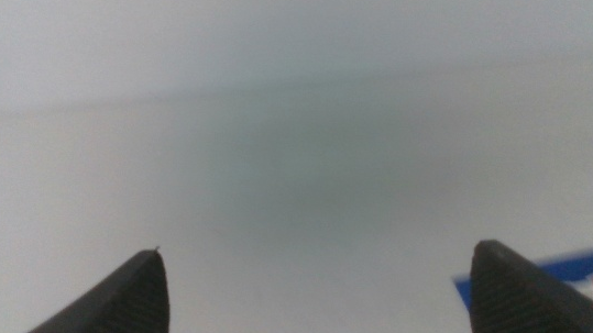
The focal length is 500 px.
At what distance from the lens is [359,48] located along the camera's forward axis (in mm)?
613

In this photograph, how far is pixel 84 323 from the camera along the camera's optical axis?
0.084 m

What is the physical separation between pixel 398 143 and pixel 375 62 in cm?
13.2

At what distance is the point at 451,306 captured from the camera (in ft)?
1.347

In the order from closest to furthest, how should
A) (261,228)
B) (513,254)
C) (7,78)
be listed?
1. (513,254)
2. (261,228)
3. (7,78)

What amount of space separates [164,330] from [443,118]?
0.514m

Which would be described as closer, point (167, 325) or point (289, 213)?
point (167, 325)

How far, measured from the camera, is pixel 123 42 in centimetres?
56.0

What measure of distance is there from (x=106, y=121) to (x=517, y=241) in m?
0.456

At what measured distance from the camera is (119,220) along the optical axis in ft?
1.577

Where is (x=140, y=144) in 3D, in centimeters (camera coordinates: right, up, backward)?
(-17.2, 2.4, -55.3)

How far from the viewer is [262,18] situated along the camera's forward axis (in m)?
0.564

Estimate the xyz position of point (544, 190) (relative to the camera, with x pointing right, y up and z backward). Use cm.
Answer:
(25.2, -2.5, -50.3)

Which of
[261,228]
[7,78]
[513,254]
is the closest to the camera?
[513,254]

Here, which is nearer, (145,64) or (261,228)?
(261,228)

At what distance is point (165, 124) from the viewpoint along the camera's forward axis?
575 millimetres

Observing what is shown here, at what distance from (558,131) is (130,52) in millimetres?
495

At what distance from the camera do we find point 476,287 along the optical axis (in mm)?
114

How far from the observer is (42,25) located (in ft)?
1.740

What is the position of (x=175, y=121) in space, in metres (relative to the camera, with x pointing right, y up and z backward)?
(-0.140, 0.052, -0.579)

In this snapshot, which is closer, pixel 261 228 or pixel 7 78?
pixel 261 228

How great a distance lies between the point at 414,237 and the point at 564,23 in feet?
1.263

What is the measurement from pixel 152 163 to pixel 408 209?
271 millimetres
